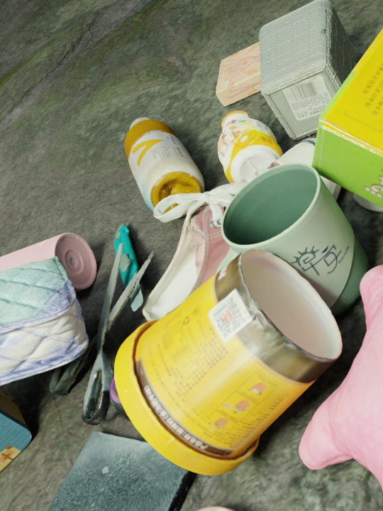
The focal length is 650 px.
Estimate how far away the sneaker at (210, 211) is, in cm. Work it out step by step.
Edge pixels: (311, 137), (146, 319)
Physical size across the line of sight ≈ 22.2 cm
Apparent size = √((311 − 146)² + (319 − 137)²) = 246 px
Depth = focal length × physical size ÷ apparent size = 650 × 22.2 ÷ 246 = 58.7 cm
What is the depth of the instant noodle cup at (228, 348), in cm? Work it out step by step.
Edge pixels: (307, 279), (146, 441)
Physical size across the line of sight ≈ 15.4 cm
Apparent size = √((307 − 146)² + (441 − 279)²) = 228 px
Depth = focal length × physical size ÷ apparent size = 650 × 15.4 ÷ 228 = 43.9 cm
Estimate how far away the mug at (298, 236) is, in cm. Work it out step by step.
Edge pixels: (226, 210), (369, 266)
Physical size across the line of sight ≈ 11.9 cm
Apparent size = √((369 − 226)² + (266 − 210)²) = 154 px
Depth = focal length × physical size ÷ apparent size = 650 × 11.9 ÷ 154 = 50.2 cm
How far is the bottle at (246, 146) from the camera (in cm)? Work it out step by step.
Edge pixels: (228, 112), (260, 172)
Physical size across the line of sight ≈ 7.2 cm
Apparent size = √((260 − 228)² + (172 − 112)²) = 68 px
Depth = focal length × physical size ÷ apparent size = 650 × 7.2 ÷ 68 = 68.8 cm
